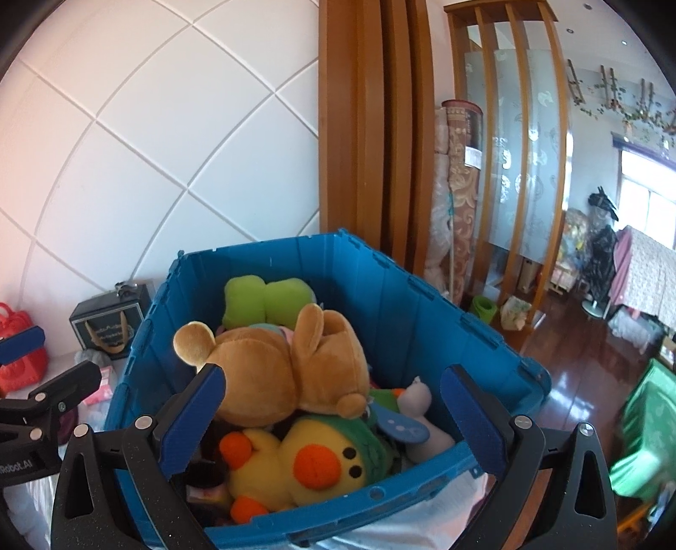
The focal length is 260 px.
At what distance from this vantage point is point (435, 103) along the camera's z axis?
1016 mm

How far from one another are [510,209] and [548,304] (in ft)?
7.191

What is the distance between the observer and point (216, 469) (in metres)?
0.187

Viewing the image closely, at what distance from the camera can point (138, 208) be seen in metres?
0.592

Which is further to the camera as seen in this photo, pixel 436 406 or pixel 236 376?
pixel 436 406

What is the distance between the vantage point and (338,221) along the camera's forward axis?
0.870 m

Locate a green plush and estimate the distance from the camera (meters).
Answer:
(267, 297), 0.526 meters

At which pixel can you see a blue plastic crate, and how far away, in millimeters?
[407, 305], 389 millimeters

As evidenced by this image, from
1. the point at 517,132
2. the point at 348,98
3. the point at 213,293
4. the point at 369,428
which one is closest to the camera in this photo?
the point at 369,428

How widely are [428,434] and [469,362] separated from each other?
9.7 cm

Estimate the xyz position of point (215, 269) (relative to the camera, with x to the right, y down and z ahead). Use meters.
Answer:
(-0.282, -0.014, 0.557)

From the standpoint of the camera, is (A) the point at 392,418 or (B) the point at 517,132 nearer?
(A) the point at 392,418

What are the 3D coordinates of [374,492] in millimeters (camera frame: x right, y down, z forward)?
(23, 134, 120)

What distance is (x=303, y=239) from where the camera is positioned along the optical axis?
61.7cm

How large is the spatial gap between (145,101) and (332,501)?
927mm

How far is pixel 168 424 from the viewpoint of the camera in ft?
0.198

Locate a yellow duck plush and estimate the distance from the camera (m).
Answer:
[305,463], 0.179 m

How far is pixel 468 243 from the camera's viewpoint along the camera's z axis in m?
1.167

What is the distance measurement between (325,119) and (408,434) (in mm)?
818

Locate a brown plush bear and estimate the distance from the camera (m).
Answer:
(279, 369), 0.216 m

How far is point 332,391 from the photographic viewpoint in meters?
0.217
